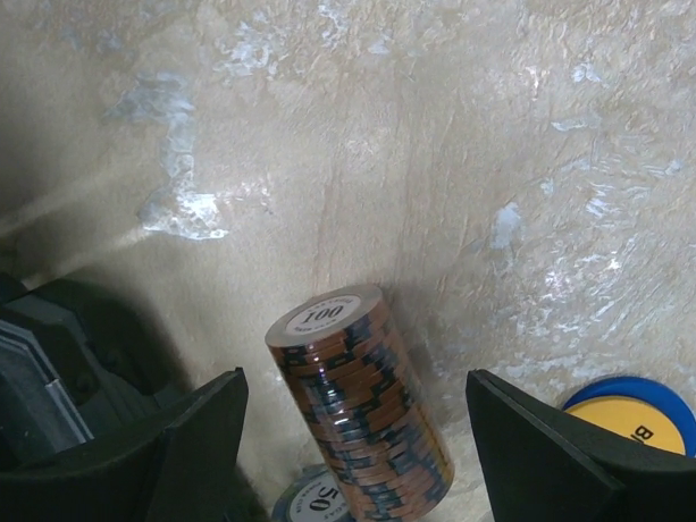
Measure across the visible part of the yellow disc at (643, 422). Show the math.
Actual span ≈ 3.5 cm
Edge pixels: (585, 400), (681, 437)
Apparent span = √((681 − 585)² + (437 − 400)²) = 103 px
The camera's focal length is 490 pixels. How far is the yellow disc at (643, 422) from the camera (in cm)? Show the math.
Depth = focal length × actual span / apparent span = 490 × 3.5 / 103 = 16.7 cm
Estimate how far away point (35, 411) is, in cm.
14.4
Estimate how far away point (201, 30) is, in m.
0.158
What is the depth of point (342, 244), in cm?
17.2
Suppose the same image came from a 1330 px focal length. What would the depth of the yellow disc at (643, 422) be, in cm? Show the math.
Depth = focal length × actual span / apparent span = 1330 × 3.5 / 103 = 45.2 cm
